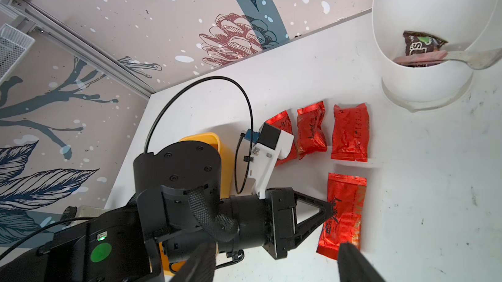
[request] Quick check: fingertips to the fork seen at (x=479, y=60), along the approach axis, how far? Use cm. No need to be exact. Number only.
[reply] 14
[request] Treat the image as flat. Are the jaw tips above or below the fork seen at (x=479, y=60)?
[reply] below
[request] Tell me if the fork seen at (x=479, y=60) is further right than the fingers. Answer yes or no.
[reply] yes
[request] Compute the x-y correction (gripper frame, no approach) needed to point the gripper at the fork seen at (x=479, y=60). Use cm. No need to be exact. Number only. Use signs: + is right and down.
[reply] (19, -6)
